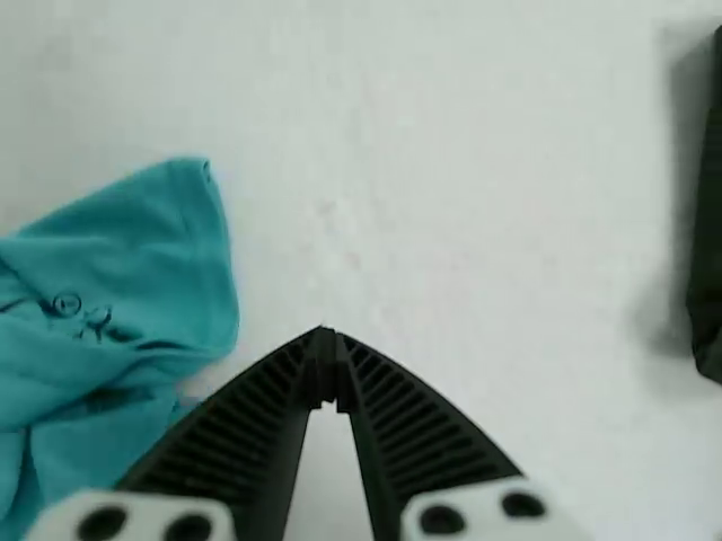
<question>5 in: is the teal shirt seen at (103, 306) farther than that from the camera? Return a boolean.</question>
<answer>True</answer>
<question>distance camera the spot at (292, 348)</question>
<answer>4.6 in.</answer>
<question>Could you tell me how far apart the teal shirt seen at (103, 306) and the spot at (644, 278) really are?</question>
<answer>9.3 in.</answer>
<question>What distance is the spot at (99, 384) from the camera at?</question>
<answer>8.7 in.</answer>
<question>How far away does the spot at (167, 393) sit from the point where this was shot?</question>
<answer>9.2 in.</answer>
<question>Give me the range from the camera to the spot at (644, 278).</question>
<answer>8.5 in.</answer>
